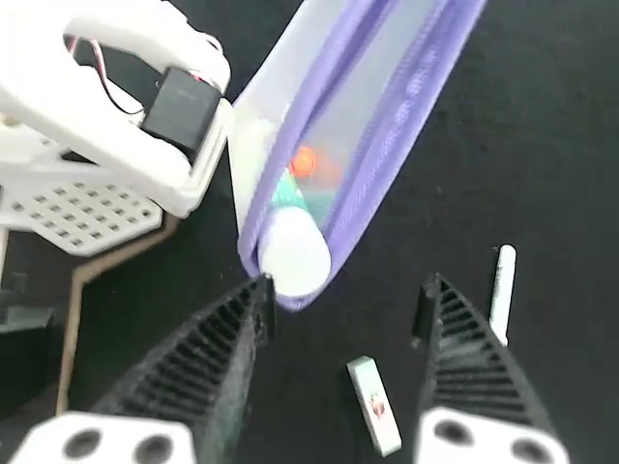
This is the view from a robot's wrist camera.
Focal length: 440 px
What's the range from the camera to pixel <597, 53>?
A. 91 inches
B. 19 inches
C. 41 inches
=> B. 19 inches
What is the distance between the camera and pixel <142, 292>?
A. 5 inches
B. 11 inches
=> B. 11 inches
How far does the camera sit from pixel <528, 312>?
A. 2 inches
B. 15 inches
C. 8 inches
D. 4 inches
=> B. 15 inches
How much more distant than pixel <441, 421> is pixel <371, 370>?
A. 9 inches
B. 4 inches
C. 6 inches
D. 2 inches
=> A. 9 inches
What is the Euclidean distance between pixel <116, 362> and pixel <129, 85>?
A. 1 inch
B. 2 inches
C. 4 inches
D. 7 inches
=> D. 7 inches
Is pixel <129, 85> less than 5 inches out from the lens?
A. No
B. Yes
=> A. No
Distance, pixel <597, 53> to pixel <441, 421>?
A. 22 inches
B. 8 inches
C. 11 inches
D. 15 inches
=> A. 22 inches
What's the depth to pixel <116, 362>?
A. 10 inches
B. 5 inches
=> A. 10 inches
